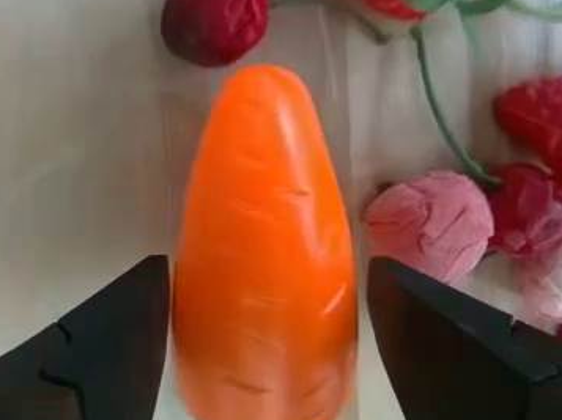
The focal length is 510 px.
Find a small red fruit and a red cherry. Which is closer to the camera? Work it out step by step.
Small red fruit: at (213, 21), depth ≈ 9.3 cm
Red cherry: at (531, 202), depth ≈ 11.5 cm
Comparison: 9.3 < 11.5
Answer: small red fruit
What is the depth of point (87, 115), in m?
0.106
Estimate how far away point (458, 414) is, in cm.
7.4
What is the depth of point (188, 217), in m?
0.097
